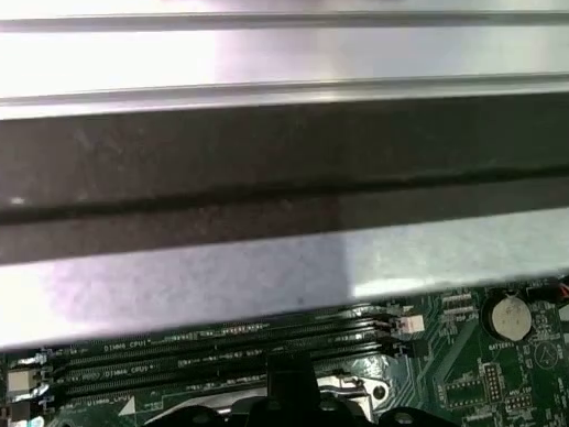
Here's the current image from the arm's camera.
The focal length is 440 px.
Operator: Tell me the distance from the viewpoint to the surface at 533,358. Use mm.
Robot: approx. 207 mm
Operator: Tell me the distance from the viewpoint to the surface at 152,59. Use mm.
Robot: approx. 212 mm
Operator: Tell me the distance from the viewpoint to the surface at 506,308. Use mm.
Robot: approx. 201 mm
Operator: Tell me the distance from the viewpoint to the surface at 396,379. Use mm.
Robot: approx. 192 mm
Operator: Tell me the distance from the viewpoint to the surface at 3,80. Use mm.
Robot: approx. 196 mm
